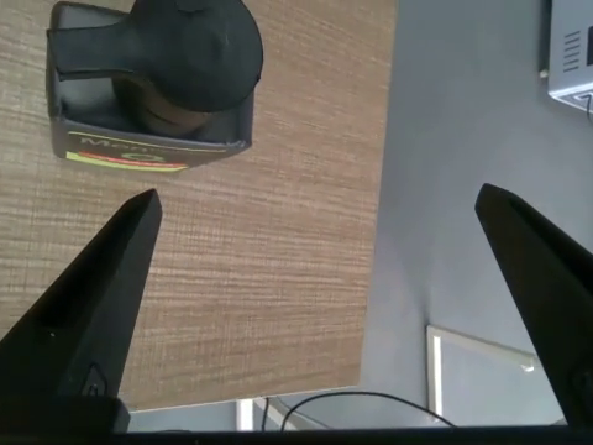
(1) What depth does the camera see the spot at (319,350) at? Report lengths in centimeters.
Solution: 26.4
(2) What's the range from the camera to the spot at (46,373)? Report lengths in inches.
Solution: 2.5
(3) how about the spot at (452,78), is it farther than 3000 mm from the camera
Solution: No
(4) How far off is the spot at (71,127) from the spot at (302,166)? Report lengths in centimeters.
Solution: 15.8
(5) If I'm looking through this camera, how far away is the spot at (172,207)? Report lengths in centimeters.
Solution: 21.1
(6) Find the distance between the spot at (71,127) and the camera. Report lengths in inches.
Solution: 4.2
